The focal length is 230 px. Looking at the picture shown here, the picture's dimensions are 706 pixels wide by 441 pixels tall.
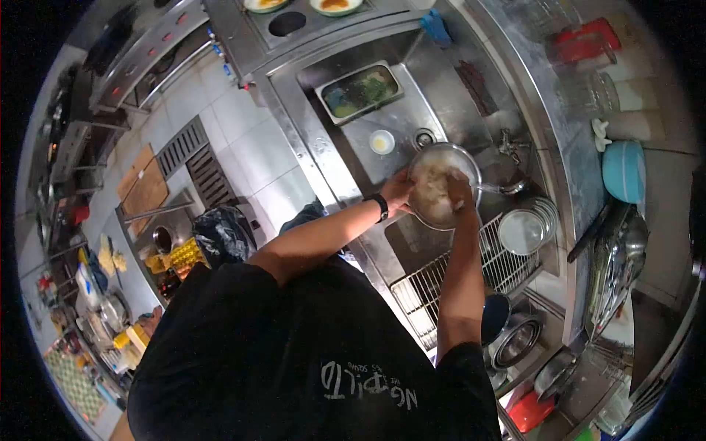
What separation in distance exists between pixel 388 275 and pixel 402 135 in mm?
579

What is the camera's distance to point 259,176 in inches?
50.21

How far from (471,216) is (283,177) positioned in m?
1.09

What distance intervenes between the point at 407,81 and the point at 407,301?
88.8 cm

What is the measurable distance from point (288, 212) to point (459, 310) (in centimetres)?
109.9

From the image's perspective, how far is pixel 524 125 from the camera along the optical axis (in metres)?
0.53

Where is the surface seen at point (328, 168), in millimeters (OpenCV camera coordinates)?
(-89, -145, 599)

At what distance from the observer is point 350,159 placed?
879mm

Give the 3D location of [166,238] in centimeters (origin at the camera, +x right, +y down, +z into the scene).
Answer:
(-122.9, 10.3, 103.4)

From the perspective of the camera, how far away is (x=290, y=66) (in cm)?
52.2

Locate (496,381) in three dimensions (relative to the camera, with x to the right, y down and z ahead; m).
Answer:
(0.800, 0.941, 0.902)

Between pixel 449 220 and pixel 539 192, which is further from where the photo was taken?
pixel 539 192

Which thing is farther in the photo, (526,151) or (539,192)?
(539,192)

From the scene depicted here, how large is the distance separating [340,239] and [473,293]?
0.924 feet

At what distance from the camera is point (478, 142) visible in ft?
2.27

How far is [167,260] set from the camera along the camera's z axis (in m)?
1.07

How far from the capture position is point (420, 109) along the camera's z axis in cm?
88.0

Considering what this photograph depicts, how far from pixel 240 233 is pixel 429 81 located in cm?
108.7

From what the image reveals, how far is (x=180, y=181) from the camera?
1.58 meters

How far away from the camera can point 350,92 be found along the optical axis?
0.78 metres
